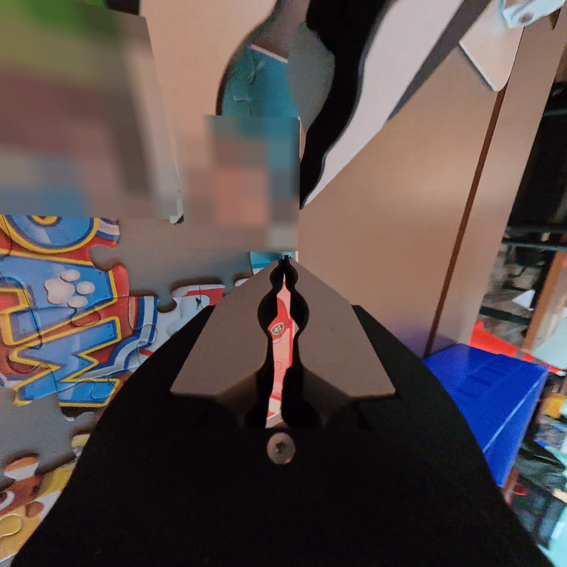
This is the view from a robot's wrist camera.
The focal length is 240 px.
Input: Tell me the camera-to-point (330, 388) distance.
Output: 6.6 cm
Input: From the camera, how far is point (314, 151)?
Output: 10.2 cm
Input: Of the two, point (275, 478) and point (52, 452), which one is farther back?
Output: point (52, 452)
